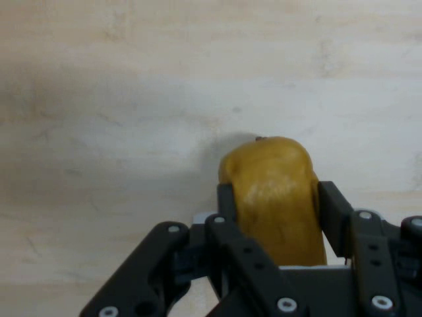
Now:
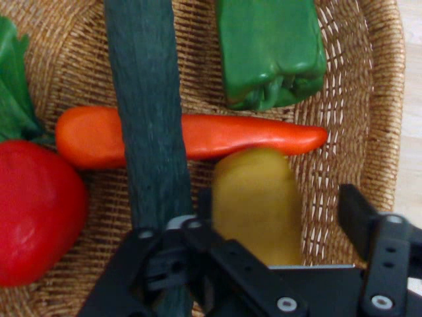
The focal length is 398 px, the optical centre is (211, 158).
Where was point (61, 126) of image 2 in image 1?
out of view
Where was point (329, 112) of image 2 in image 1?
out of view
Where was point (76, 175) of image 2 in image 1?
out of view
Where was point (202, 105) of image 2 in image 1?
out of view
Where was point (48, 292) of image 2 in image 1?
out of view
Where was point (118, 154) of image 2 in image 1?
out of view
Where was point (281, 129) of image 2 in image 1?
out of view
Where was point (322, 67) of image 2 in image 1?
out of view
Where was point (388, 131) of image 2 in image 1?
out of view
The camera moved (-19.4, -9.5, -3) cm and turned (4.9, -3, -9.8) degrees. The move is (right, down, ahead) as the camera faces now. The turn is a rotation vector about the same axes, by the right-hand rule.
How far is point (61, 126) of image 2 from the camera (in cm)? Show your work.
In image 1: out of view, so can't triangulate
Estimated depth: about 24.6 cm
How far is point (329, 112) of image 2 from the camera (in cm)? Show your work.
In image 1: out of view, so can't triangulate
Estimated depth: about 27.2 cm
